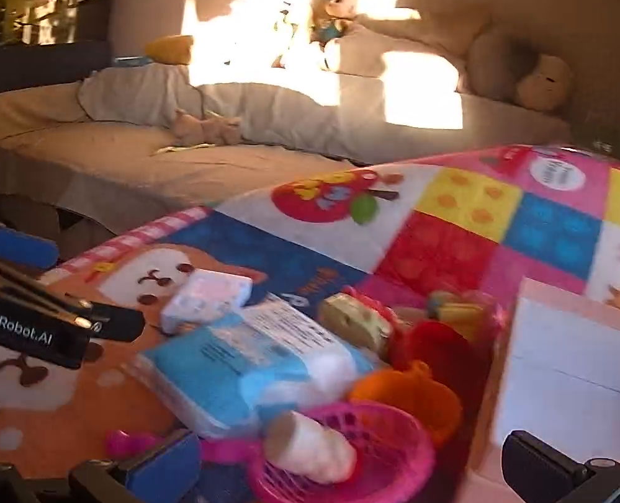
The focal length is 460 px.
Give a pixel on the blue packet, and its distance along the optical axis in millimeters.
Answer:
(245,366), 219 millimeters

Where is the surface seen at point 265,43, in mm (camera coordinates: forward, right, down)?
(1661, -184, -816)

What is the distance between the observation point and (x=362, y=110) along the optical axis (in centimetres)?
131.9

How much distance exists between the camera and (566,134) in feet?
3.377

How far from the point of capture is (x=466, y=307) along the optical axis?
0.313 metres

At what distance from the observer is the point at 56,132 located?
5.682 feet

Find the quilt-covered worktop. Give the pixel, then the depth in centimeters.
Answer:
(560, 227), 44.1 centimeters

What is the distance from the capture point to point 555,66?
3.555ft

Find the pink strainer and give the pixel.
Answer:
(345,478)

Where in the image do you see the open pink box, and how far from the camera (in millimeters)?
(611, 394), 278 millimeters

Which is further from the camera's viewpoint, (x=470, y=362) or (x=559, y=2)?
(x=559, y=2)

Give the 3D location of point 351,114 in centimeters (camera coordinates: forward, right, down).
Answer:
(134.0, 11.8, -41.5)

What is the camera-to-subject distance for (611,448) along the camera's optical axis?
21.9cm

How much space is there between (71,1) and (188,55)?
5.275 ft

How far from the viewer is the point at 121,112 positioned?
1.938 metres

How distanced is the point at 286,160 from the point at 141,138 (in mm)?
629

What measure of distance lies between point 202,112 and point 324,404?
1.641 meters

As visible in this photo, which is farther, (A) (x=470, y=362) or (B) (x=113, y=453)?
(A) (x=470, y=362)

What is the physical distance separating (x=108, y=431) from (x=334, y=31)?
4.966 feet

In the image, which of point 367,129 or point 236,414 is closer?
point 236,414

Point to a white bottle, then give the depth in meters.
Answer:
[308,451], 0.180 meters

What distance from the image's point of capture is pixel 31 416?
219 millimetres
